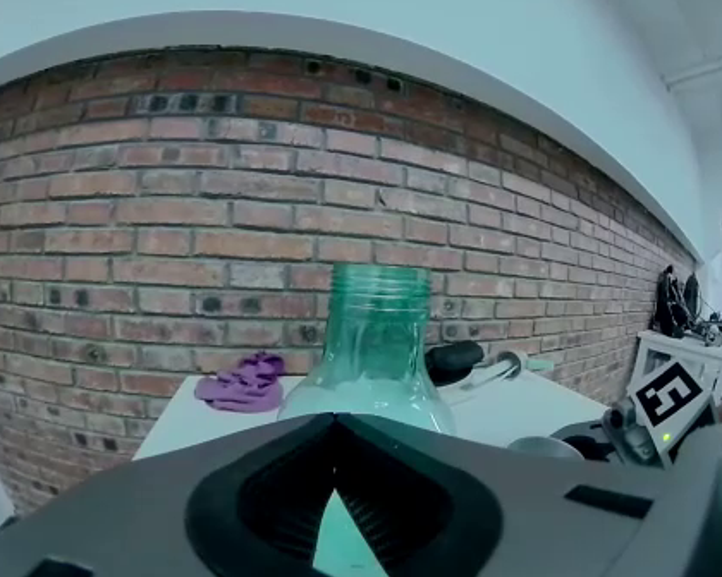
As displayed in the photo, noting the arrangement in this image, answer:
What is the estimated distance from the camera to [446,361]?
48.2 cm

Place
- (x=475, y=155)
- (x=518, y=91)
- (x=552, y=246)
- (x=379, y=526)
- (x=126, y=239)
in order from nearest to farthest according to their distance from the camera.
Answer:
(x=379, y=526)
(x=126, y=239)
(x=518, y=91)
(x=475, y=155)
(x=552, y=246)

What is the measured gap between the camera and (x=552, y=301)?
760 mm

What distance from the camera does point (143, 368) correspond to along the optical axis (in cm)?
40.8

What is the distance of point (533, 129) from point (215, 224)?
0.94 metres

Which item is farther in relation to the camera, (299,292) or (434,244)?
(434,244)

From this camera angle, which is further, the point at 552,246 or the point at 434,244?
the point at 552,246

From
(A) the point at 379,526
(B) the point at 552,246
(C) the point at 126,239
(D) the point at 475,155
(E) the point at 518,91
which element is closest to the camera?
(A) the point at 379,526

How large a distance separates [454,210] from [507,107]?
0.32 metres

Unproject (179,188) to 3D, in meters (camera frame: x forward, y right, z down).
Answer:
(0.406, -0.338, -0.194)

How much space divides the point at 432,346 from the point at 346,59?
701mm

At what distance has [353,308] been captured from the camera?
0.474 feet

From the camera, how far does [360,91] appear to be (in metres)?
0.50

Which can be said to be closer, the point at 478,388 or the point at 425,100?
the point at 478,388

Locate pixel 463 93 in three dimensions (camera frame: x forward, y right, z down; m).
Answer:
(0.527, 0.254, -0.464)

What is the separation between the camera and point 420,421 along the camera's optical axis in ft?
0.46

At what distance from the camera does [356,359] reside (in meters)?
0.14

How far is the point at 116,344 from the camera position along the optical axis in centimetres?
38.6

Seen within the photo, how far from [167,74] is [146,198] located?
28.0 centimetres

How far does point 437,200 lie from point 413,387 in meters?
0.53

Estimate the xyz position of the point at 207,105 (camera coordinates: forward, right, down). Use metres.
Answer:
(0.403, -0.297, -0.370)

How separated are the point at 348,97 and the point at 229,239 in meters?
0.40

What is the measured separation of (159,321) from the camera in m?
0.41
